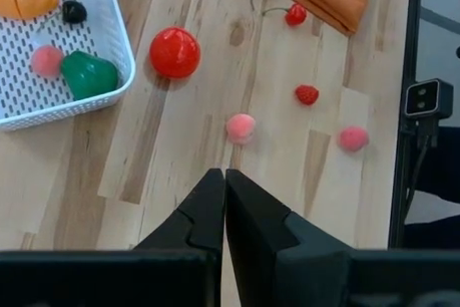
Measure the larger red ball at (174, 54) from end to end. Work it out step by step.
Actual size ≈ 5.2 cm
Endpoints: (174, 27), (174, 77)
Size in the image = 77 − 27 = 50 px
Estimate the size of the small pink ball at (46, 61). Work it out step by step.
Actual size ≈ 3.1 cm
Endpoints: (43, 76), (50, 45)
Size in the image = √((50 − 43)² + (76 − 45)²) = 32 px
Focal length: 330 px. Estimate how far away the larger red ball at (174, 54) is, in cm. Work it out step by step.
Distance from the camera = focal length × actual size / size in the image = 330 × 5.2 / 50 = 34.3 cm
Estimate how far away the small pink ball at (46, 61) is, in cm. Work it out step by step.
Distance from the camera = focal length × actual size / size in the image = 330 × 3.1 / 32 = 32.0 cm
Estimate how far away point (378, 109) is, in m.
0.438
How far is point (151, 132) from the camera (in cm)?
35.5
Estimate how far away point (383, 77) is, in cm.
44.9
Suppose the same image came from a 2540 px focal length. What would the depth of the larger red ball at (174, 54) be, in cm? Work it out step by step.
Distance from the camera = focal length × actual size / size in the image = 2540 × 5.2 / 50 = 264.2 cm
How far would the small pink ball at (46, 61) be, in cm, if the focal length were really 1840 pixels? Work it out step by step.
Distance from the camera = focal length × actual size / size in the image = 1840 × 3.1 / 32 = 178.2 cm
